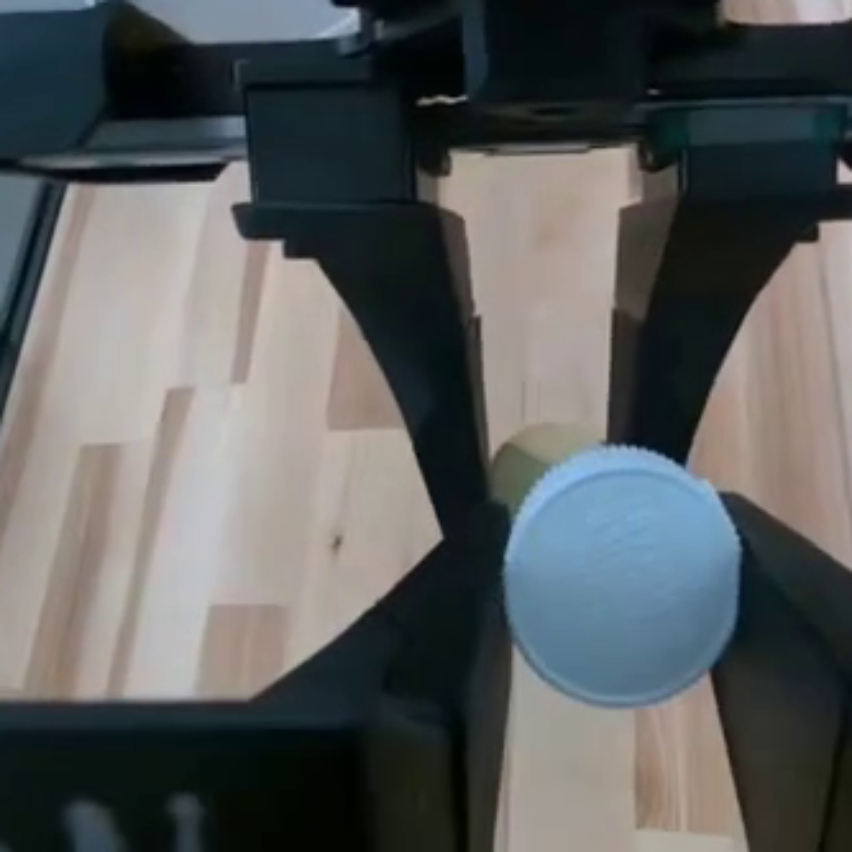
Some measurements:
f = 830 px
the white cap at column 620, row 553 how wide Looks like 2.4 cm.
